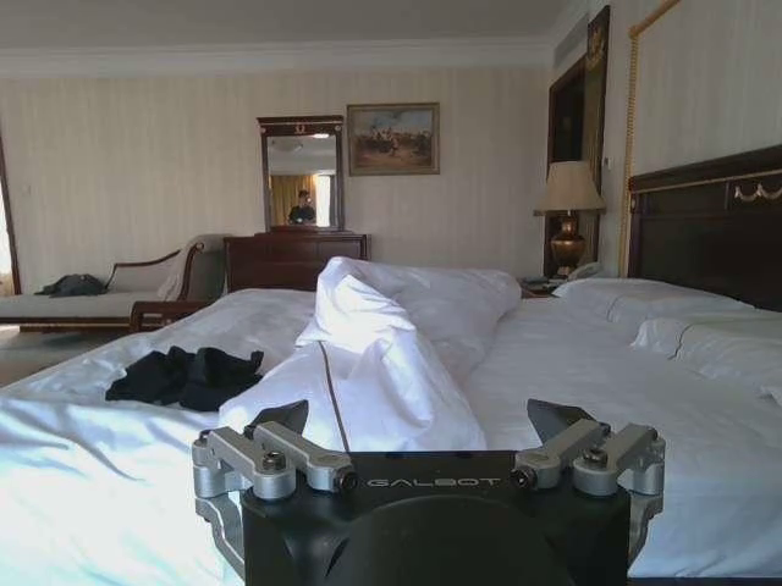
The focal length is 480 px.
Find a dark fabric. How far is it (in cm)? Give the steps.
Location: (71, 286)
Endpoints: (43, 287), (102, 283)
Size in the image = √((102 − 43)² + (287 − 283)²) = 59 px
Physical size ≈ 50.8 cm
Depth = focal length × physical size / size in the image = 480 × 50.8 / 59 = 413.3 cm
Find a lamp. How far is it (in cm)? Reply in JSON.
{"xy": [571, 192], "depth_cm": 286.3}
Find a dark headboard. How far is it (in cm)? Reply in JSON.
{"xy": [706, 219], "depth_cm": 191.1}
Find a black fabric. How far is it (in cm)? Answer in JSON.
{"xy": [199, 381], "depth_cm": 91.0}
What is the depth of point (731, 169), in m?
1.751
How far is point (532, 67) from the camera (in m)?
4.068
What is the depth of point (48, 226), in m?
4.361
